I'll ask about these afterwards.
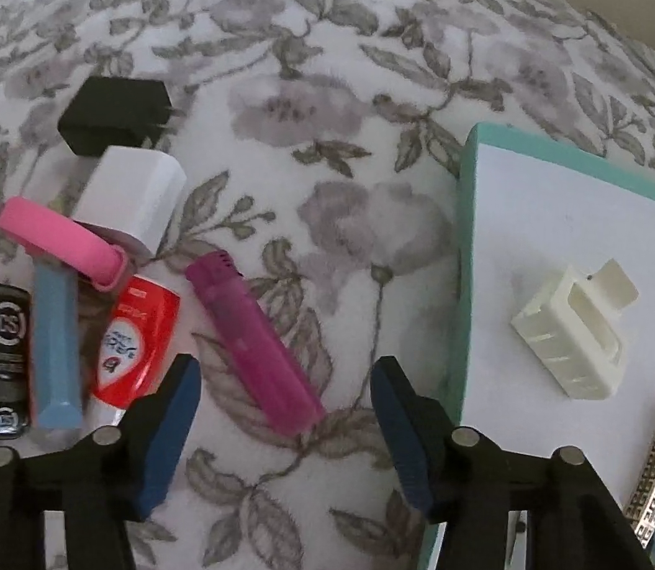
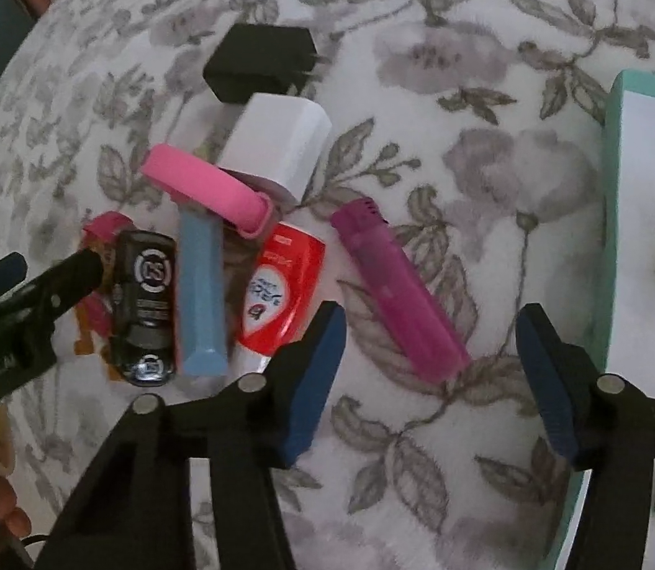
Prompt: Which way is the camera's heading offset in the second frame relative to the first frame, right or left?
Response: left

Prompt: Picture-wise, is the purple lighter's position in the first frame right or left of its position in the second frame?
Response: left

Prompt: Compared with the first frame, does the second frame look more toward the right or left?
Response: left

